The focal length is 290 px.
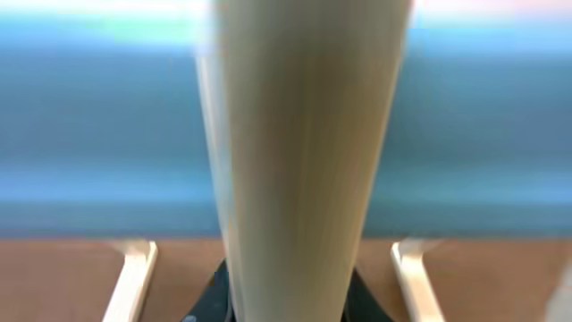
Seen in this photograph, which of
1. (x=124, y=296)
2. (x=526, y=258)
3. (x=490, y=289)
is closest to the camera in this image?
(x=124, y=296)

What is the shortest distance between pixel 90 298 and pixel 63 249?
75 mm

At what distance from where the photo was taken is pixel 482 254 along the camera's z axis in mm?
328

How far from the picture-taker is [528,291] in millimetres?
300

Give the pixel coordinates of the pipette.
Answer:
(304, 152)

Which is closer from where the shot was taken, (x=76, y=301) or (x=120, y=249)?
(x=76, y=301)

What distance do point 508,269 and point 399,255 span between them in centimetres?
12.0

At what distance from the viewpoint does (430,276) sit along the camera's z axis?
0.31 meters

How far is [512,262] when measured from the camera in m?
0.32

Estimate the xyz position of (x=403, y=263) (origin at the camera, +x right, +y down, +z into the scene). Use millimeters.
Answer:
(124, 104, 303)

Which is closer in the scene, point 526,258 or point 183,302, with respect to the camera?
point 183,302

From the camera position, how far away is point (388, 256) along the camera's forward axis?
0.33m

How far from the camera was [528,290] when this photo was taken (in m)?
0.30

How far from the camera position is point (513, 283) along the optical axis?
30.5 centimetres

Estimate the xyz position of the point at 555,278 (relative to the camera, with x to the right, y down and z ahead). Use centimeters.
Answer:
(28.8, 12.3, 31.0)

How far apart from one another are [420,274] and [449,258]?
0.05 metres

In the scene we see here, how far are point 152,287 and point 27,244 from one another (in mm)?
161

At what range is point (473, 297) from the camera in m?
0.29
